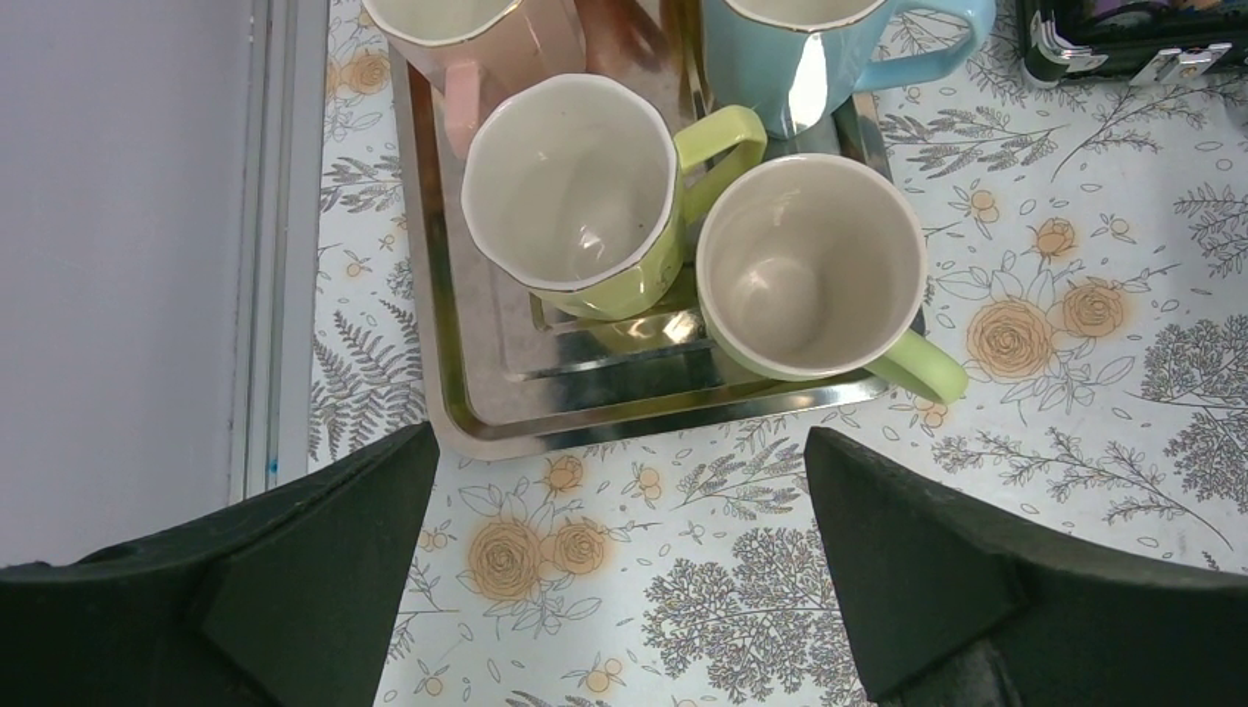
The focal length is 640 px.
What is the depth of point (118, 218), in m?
0.353
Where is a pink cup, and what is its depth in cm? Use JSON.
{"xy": [483, 44], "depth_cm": 25.2}
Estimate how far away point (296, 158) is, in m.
0.401
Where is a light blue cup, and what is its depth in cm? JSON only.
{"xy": [791, 47], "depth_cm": 23.8}
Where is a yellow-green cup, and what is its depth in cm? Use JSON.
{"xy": [579, 199], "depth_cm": 32.1}
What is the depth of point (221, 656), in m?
0.072
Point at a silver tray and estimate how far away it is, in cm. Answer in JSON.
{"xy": [548, 382], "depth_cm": 34.2}
